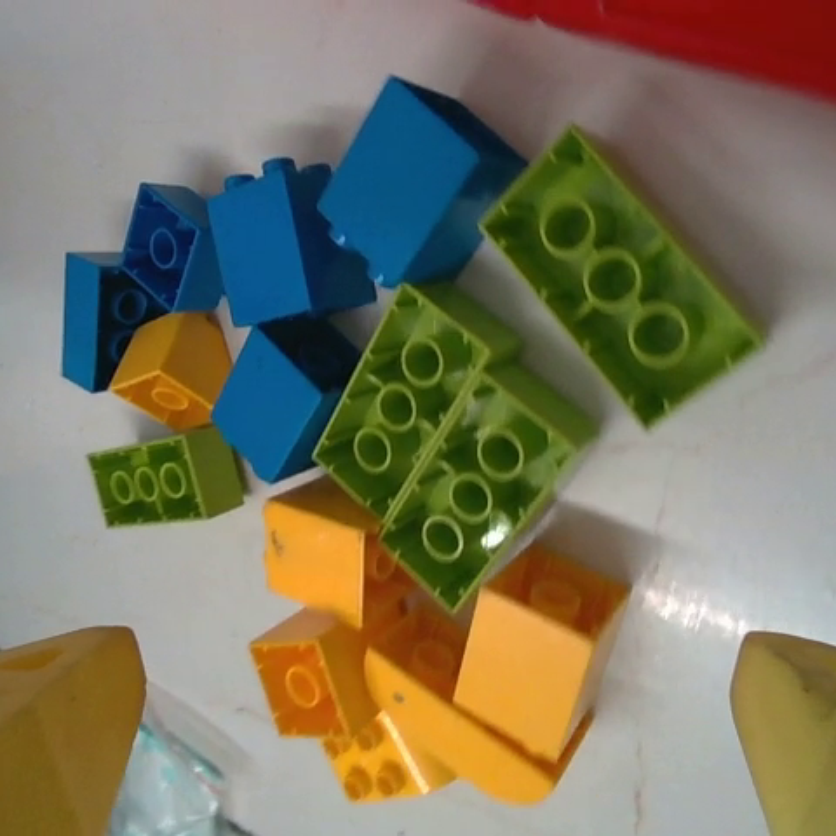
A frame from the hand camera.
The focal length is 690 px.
If the lime green brick at <600, 260> is tapped gently on its left side as the camera sees it, so it shifts a bit, are the blue lego at <283, 269> and the lime green brick at <600, 260> closer together or further apart afterwards?
Further apart
One person says the blue brick at <295, 366> is left of the lime green brick at <600, 260> in the camera view; another says right. Which word did the correct person use: right or left?
Left
In the camera view, is neither 'the gripper is left of the blue brick at <295, 366>' nor 'the blue brick at <295, 366> is right of the gripper' false?
No
